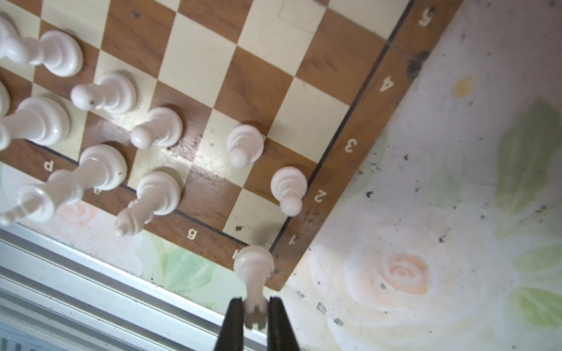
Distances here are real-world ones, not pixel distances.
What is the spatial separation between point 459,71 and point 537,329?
15.4 cm

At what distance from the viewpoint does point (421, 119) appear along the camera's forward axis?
0.12m

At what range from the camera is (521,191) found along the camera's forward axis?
134mm

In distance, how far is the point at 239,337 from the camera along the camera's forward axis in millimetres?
73

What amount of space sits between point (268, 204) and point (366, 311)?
9.6 cm

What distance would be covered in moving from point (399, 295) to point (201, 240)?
12.0cm

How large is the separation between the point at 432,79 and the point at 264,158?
8.1cm

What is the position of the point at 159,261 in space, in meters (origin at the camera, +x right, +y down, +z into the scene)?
(-0.076, 0.050, 0.147)

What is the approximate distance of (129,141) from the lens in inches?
4.17

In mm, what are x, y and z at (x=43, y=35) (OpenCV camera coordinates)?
(-93, -51, 86)

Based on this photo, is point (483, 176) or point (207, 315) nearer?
point (483, 176)

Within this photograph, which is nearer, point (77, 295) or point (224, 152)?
point (224, 152)

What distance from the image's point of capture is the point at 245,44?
0.10 meters

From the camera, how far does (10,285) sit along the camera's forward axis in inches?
6.11

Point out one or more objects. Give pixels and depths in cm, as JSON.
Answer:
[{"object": "white rook", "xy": [254, 269], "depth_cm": 10.3}]

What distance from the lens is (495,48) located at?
0.369 ft

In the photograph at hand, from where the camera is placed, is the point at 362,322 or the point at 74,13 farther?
the point at 362,322

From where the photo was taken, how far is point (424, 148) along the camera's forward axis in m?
0.13
